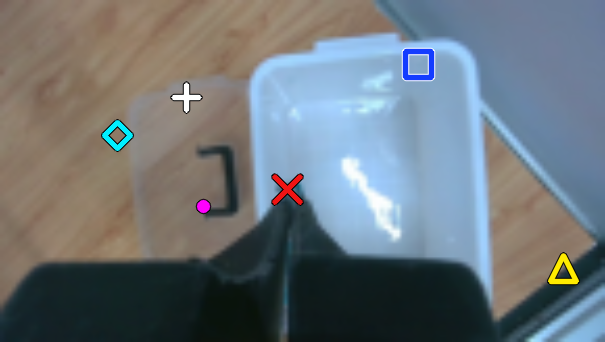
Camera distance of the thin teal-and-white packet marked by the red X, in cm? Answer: Approximately 14.6 centimeters.
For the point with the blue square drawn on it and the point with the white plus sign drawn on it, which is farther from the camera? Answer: the point with the white plus sign drawn on it
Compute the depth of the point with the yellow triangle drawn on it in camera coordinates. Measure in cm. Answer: Roughly 32.9 centimeters from the viewpoint.
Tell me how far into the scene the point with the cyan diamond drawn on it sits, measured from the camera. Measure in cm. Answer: I'd say 37.3 centimeters.
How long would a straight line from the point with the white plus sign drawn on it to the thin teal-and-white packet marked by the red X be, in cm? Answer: It's about 27.1 centimeters.
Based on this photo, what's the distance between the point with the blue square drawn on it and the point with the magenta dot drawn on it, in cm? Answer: roughly 27.3 centimeters
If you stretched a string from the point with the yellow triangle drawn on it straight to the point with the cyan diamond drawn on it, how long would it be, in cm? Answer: That's roughly 53.4 centimeters.
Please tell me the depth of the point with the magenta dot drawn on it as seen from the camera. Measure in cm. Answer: 36.4 centimeters from the camera.
